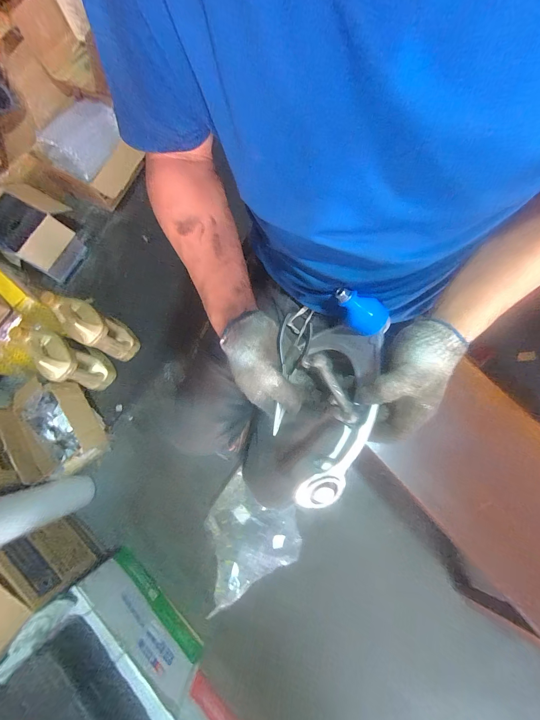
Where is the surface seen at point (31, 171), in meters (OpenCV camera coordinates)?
(-0.948, -0.746, 1.124)

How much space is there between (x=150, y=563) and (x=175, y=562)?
0.093 meters

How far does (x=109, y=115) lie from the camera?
3.727 feet

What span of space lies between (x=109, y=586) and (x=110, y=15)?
1.184 meters

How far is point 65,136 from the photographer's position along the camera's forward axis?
1073 mm

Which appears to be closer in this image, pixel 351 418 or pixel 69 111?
pixel 351 418

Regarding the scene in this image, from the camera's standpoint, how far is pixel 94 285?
123.4 cm

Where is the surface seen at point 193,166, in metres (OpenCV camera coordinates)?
(-0.092, -0.232, 0.340)

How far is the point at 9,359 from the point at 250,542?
41.25 inches

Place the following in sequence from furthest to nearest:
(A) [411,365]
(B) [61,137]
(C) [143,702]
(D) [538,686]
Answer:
(B) [61,137] > (D) [538,686] > (C) [143,702] > (A) [411,365]

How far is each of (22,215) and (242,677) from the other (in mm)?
1865

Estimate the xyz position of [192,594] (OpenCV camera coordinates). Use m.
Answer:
(-0.278, 0.841, 1.018)

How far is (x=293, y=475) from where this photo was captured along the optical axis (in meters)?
0.473

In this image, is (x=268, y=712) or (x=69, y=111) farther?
(x=69, y=111)

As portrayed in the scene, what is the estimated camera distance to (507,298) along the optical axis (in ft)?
1.000

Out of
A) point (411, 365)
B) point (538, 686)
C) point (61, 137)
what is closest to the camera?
point (411, 365)

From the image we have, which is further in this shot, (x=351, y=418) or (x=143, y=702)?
(x=143, y=702)

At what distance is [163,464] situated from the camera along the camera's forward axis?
1.014m

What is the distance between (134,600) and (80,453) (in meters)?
0.486

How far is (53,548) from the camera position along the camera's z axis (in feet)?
2.896

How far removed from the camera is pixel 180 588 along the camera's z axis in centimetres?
102.1

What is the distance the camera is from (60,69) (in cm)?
102.3

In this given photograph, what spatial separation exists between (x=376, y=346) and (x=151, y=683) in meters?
1.040
